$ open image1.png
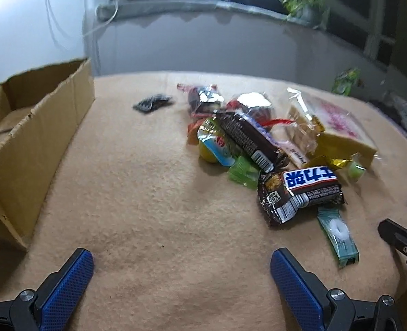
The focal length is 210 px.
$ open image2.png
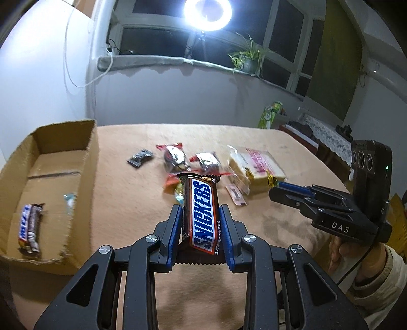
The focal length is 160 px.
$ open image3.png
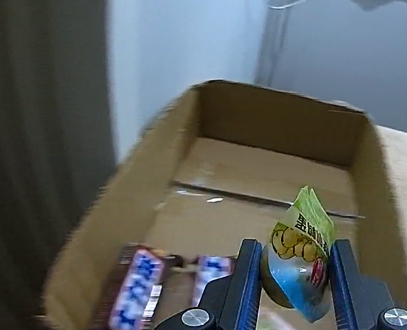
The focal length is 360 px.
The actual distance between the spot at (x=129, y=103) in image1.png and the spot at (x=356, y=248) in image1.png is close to 0.283 m.
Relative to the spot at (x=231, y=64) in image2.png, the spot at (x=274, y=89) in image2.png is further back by 0.156 m.
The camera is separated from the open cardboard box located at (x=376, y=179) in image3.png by 0.245 m.
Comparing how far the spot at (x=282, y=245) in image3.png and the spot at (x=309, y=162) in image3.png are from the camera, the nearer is the spot at (x=282, y=245) in image3.png.
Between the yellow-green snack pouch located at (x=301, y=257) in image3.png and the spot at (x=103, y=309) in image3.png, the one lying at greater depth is the spot at (x=103, y=309) in image3.png.
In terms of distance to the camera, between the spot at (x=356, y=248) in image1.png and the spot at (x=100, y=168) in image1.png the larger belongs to the spot at (x=100, y=168) in image1.png.
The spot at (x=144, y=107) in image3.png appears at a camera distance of 0.256 m.
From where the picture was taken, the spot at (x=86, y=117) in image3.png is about 0.206 m away.
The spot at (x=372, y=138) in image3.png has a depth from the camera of 0.271 m.
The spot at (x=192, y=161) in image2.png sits 0.281 m from the camera.
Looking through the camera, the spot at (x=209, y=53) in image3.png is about 0.399 m away.
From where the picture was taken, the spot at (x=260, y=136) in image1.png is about 0.159 m away.
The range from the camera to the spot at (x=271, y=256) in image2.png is 0.061 m.
